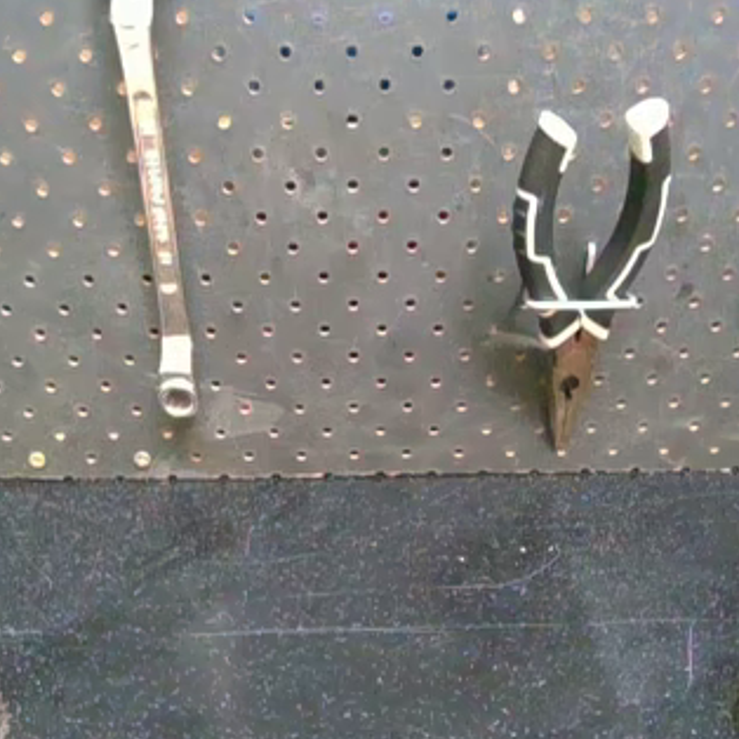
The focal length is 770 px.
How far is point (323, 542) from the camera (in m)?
0.342
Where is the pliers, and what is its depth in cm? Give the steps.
Position in the image: (577, 288)
Endpoints: (515, 251), (632, 280)
Size in pixels = sqrt((632 - 515)**2 + (280 - 251)**2) = 121 px
True size ~ 4.9 cm
Depth = focal length * true size / size in pixels = 770 * 4.9 / 121 = 31.2 cm
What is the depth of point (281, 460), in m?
0.379
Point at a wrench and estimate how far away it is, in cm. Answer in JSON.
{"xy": [132, 22], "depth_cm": 27.2}
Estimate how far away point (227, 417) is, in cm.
36.8
